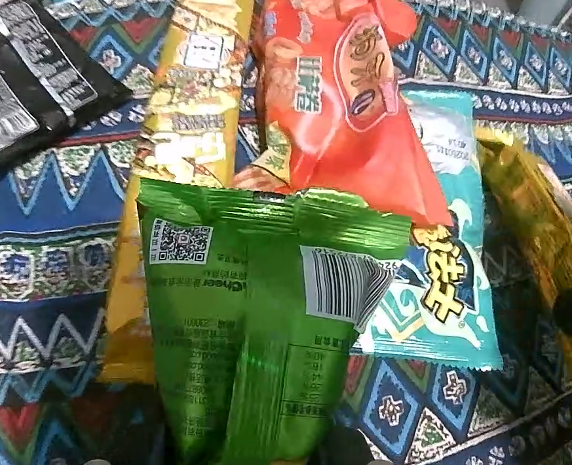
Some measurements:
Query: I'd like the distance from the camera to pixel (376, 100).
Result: 16.9 centimeters
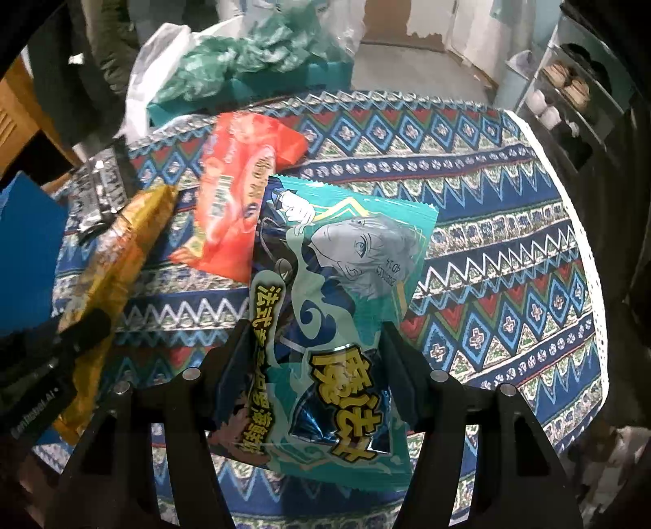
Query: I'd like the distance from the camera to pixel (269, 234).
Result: 12.5 centimeters
